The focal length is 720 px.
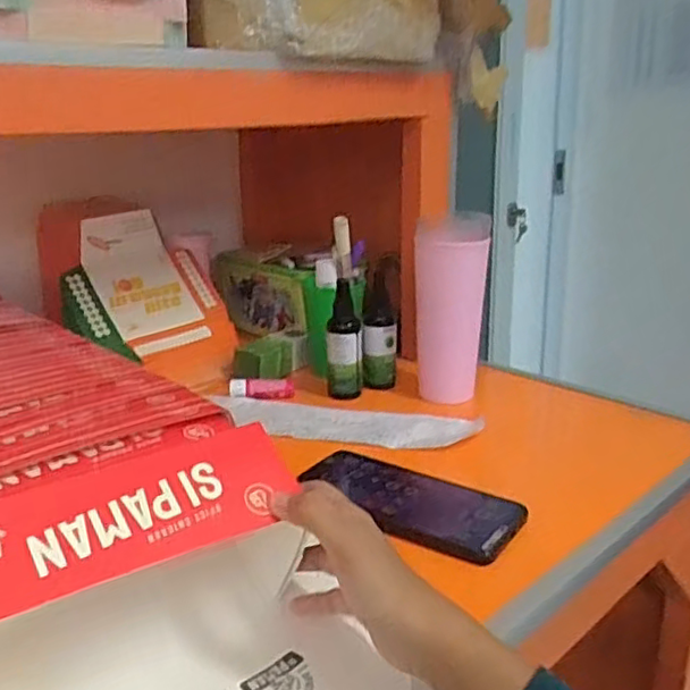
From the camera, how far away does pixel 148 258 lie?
33.45 inches

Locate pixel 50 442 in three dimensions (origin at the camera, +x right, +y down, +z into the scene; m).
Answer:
(-0.157, 0.052, 0.382)

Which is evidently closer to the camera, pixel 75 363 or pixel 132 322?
pixel 75 363

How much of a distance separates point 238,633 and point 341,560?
0.11 meters

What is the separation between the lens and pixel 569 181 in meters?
1.86

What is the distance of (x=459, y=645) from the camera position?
0.33 meters

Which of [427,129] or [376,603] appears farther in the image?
[427,129]

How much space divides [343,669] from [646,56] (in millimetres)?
1594

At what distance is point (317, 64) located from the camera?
645 mm

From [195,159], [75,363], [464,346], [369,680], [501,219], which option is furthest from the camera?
[501,219]

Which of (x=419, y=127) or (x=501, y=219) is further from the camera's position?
(x=501, y=219)

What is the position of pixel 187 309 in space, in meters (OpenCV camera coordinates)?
(-0.184, -0.042, 0.841)

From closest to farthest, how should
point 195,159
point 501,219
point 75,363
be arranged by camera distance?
1. point 75,363
2. point 195,159
3. point 501,219

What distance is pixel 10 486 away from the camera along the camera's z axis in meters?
0.34

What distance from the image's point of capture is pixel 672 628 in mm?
704

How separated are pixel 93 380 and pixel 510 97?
1.40 m

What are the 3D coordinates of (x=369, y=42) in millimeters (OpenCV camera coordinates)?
(23, -283, 673)

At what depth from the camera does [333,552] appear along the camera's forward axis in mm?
341

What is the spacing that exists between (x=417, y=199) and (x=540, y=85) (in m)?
1.19

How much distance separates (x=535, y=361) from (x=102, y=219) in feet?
4.93

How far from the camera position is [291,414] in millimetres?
712

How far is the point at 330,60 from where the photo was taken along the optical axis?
2.139 ft

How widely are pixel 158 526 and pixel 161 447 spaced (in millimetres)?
60
